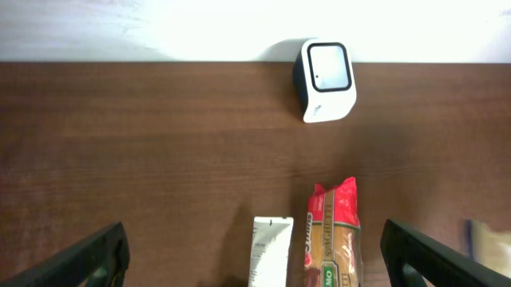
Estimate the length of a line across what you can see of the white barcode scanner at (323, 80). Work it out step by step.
Real size: about 14.6 cm
Edge pixels: (316, 39), (331, 120)
Apparent size = sqrt((331 - 316)^2 + (120 - 39)^2) = 82 px
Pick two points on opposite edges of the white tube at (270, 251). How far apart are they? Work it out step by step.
Real size: about 4.7 cm
Edge pixels: (251, 250), (287, 253)
Apparent size = sqrt((287 - 251)^2 + (253 - 250)^2) = 36 px
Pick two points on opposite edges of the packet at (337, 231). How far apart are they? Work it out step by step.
Real size: about 7.2 cm
Edge pixels: (306, 231), (359, 231)
Apparent size = 359 - 306 = 53 px
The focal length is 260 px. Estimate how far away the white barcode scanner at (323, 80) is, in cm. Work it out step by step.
Distance = focal length * real size / apparent size = 260 * 14.6 / 82 = 46.3 cm
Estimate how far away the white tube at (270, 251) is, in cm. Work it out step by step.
Distance = focal length * real size / apparent size = 260 * 4.7 / 36 = 33.9 cm
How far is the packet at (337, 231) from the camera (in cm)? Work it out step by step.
Distance = focal length * real size / apparent size = 260 * 7.2 / 53 = 35.3 cm
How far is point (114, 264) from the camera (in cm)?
9.1
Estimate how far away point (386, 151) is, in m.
0.489
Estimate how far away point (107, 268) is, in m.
0.087
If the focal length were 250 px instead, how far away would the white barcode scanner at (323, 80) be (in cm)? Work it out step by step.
Distance = focal length * real size / apparent size = 250 * 14.6 / 82 = 44.5 cm
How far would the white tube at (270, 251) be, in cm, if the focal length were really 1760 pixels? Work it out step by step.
Distance = focal length * real size / apparent size = 1760 * 4.7 / 36 = 229.8 cm
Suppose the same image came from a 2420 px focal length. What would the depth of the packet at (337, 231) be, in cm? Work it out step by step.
Distance = focal length * real size / apparent size = 2420 * 7.2 / 53 = 328.8 cm
